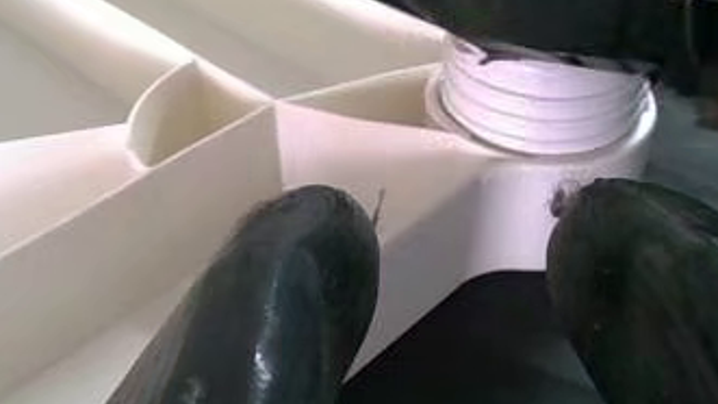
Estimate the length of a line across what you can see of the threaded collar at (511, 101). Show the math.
Physical span ≈ 4.4 cm
Edge pixels: (430, 87), (627, 123)
Apparent span = sqrt((627 - 430)^2 + (123 - 87)^2) = 200 px
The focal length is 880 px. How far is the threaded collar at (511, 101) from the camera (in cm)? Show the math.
Distance = focal length * physical span / apparent span = 880 * 4.4 / 200 = 19.4 cm
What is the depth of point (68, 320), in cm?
18.1
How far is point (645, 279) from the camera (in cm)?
7.8
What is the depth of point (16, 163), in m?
0.20
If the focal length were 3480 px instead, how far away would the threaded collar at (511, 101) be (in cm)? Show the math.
Distance = focal length * physical span / apparent span = 3480 * 4.4 / 200 = 76.6 cm
